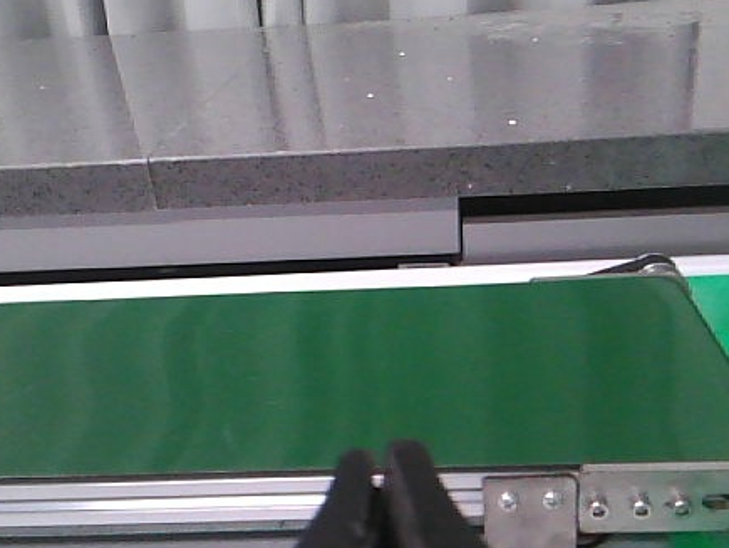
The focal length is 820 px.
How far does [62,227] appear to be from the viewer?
616 millimetres

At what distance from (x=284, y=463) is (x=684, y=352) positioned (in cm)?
17.8

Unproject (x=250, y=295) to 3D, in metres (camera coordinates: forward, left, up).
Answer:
(0.436, 0.060, -0.012)

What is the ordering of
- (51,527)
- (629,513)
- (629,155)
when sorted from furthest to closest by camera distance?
(629,155) → (51,527) → (629,513)

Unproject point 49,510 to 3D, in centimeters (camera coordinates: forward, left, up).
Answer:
(32.3, 12.2, -9.2)

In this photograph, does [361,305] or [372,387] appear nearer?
[372,387]

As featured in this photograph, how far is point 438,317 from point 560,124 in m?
0.247

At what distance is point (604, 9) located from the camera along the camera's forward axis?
3.256 ft

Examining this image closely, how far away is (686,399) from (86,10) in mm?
955

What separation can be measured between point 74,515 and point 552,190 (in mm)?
375

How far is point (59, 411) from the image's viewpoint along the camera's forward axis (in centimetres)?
35.8

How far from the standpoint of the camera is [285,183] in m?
0.583

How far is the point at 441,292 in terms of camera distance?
0.421 metres

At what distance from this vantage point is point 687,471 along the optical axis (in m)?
0.284

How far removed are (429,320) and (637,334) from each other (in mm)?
96

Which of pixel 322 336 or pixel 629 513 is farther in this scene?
pixel 322 336

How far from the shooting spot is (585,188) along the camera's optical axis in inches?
22.16

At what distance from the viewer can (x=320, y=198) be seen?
0.586 meters

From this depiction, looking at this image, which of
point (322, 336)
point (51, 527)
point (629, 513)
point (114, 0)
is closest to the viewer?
point (629, 513)

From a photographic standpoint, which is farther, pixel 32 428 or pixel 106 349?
pixel 106 349

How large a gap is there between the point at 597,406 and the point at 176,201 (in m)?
0.370

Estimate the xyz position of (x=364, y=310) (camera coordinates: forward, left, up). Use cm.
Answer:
(41.3, 0.0, -1.9)

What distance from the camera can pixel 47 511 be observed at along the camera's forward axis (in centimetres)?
32.3
